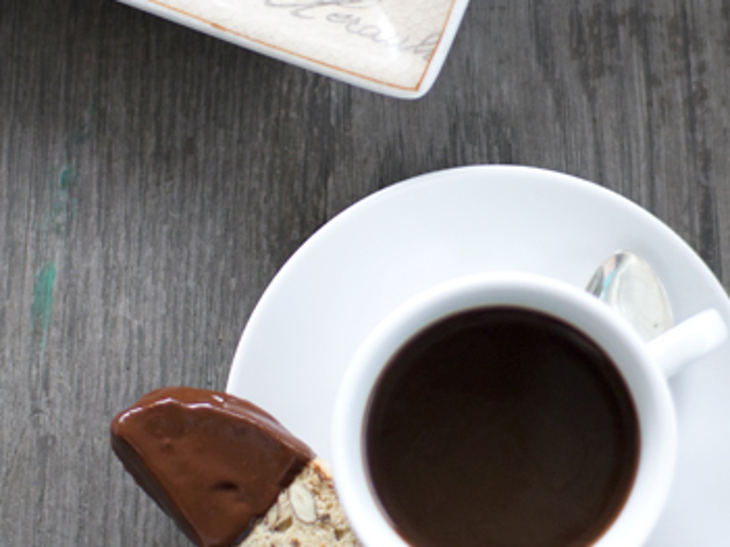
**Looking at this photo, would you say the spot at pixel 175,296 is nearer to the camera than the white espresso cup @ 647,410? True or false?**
false

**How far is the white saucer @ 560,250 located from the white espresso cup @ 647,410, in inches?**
around 2.0 inches

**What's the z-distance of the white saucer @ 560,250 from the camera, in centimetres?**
around 31.3 centimetres

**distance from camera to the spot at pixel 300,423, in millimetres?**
around 310 millimetres

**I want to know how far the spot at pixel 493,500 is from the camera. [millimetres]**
around 299 millimetres

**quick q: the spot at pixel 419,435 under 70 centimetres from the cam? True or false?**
true

